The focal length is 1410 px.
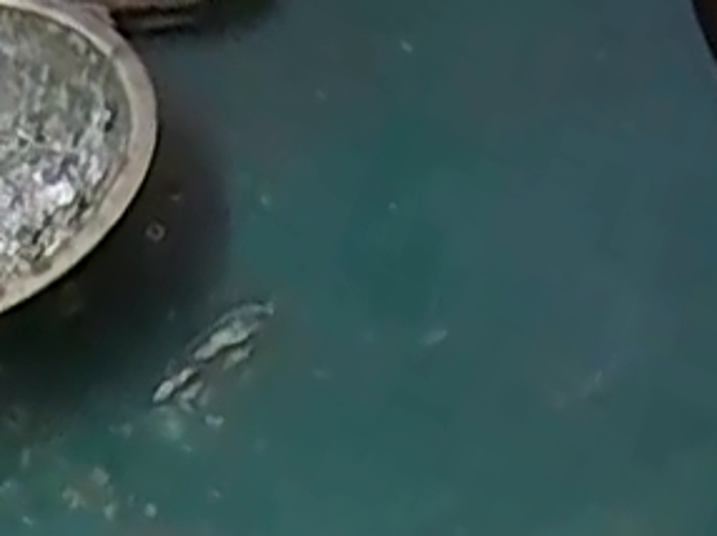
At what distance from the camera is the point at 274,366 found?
0.345 meters

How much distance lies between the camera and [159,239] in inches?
14.65

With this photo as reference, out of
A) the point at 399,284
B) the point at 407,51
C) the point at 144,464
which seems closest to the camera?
the point at 144,464

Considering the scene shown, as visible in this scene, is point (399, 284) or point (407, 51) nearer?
point (399, 284)

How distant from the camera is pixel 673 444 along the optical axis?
33.0 cm

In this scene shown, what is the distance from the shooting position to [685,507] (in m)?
0.319

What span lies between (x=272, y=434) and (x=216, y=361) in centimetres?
2.6

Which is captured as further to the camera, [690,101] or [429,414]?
[690,101]

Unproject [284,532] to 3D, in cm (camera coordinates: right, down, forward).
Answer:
(-1.7, 5.9, 31.3)

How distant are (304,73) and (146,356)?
0.107 m

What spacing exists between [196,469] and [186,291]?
55 mm

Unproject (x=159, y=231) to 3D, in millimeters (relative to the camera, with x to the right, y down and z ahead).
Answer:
(-53, -10, 374)

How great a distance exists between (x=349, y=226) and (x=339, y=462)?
7.3 cm

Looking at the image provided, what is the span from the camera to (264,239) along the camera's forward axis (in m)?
0.371

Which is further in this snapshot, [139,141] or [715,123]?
[715,123]

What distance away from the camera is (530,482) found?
32.5cm

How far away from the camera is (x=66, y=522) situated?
1.032 feet

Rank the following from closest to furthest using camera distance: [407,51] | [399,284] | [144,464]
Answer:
[144,464], [399,284], [407,51]

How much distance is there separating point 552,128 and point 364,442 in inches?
4.24

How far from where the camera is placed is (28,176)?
37.4cm

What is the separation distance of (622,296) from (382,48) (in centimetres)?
11.1

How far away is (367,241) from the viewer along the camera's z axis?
371 millimetres

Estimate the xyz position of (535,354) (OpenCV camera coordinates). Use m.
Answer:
(0.043, 0.021, 0.346)
